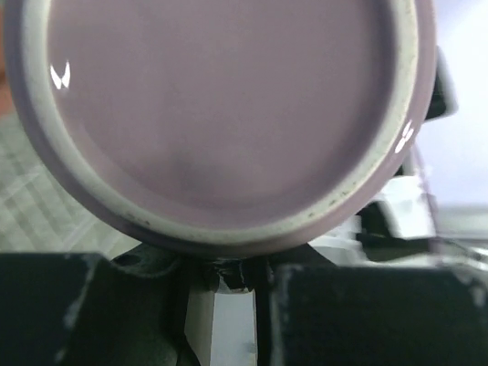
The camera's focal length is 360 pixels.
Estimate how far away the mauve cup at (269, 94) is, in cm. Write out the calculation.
True size: about 9.3 cm
Opposite edges: (13, 94), (430, 94)
Apparent size = 430 - 13 = 417 px
Distance from the camera = focal length * true size / apparent size = 360 * 9.3 / 417 = 8.0 cm
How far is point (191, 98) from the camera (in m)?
0.079
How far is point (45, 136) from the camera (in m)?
0.078
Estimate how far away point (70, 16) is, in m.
0.077
